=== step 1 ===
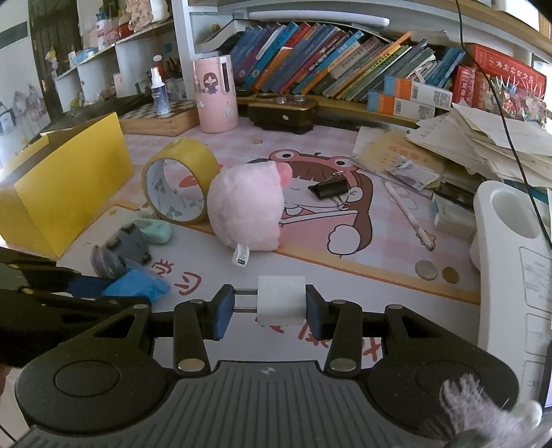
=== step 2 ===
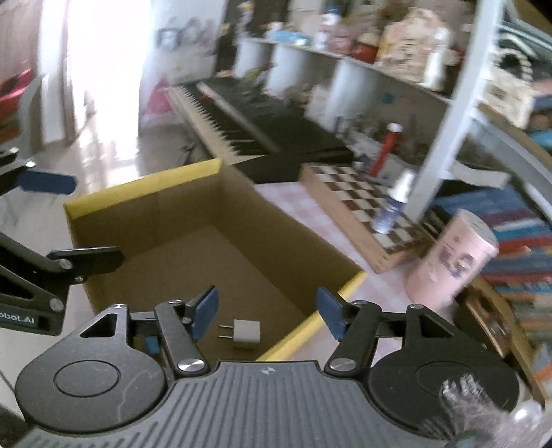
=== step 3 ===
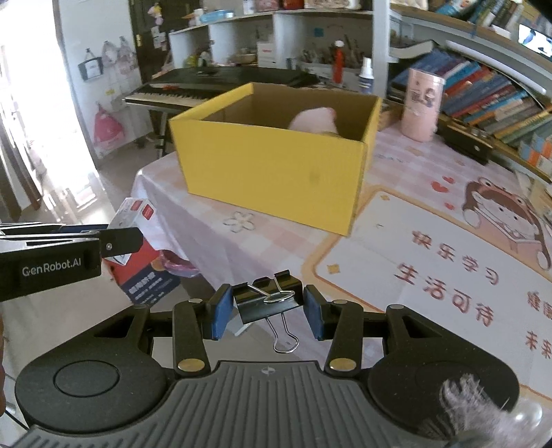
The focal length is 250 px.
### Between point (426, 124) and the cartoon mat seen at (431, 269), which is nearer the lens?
The cartoon mat seen at (431, 269).

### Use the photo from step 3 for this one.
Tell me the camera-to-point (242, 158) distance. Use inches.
11.0 in.

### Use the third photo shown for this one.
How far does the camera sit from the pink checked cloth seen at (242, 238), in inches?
11.7 in.

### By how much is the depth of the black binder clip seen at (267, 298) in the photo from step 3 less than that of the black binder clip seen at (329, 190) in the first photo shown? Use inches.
6.9 in.

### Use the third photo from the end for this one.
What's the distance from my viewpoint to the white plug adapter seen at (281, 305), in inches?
5.0 in.

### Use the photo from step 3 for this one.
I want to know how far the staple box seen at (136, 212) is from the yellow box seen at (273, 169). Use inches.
5.9 in.

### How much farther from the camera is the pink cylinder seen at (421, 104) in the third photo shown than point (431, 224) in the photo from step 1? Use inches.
6.9 in.

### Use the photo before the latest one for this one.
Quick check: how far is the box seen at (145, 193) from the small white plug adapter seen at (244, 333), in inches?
7.6 in.

